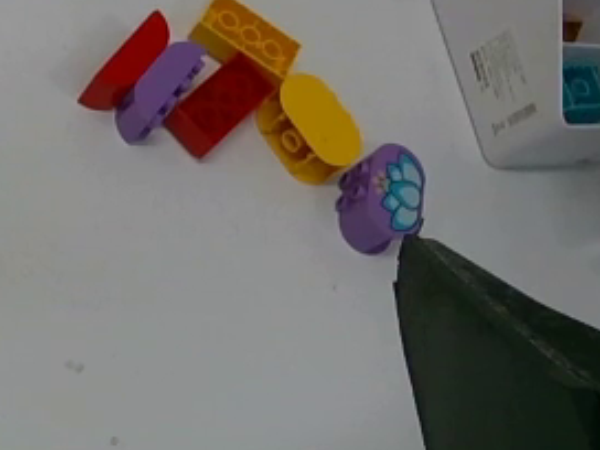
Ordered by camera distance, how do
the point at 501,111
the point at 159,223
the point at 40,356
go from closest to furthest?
the point at 40,356, the point at 159,223, the point at 501,111

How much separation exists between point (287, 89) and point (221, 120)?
4.7cm

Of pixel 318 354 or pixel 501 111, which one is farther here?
pixel 501 111

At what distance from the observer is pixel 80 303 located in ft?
1.420

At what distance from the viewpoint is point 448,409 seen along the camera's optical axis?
12.4 cm

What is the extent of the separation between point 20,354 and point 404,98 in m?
0.317

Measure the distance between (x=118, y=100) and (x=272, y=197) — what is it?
4.29 inches

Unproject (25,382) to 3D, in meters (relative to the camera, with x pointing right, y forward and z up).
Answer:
(-0.131, 0.406, -0.075)

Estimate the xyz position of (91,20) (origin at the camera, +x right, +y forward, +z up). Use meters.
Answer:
(-0.122, 0.491, 0.119)

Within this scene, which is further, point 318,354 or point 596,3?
point 596,3

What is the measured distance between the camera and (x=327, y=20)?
1.932 ft

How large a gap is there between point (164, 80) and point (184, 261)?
0.099 metres

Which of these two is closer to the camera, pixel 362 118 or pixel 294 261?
pixel 294 261

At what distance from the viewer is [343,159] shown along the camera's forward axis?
1.679ft

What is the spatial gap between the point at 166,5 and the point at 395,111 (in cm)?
17.1

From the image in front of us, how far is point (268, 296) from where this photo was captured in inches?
19.32

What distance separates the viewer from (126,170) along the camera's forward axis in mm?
471

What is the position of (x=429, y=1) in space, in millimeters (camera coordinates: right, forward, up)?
(95, 649, 167)

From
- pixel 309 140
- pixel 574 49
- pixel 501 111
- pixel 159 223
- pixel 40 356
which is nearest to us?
pixel 40 356

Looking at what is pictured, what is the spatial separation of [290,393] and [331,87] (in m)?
0.204

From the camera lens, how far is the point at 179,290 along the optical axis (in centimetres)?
46.4

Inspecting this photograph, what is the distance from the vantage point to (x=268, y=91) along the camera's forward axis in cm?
51.1

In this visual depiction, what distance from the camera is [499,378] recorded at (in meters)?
0.105
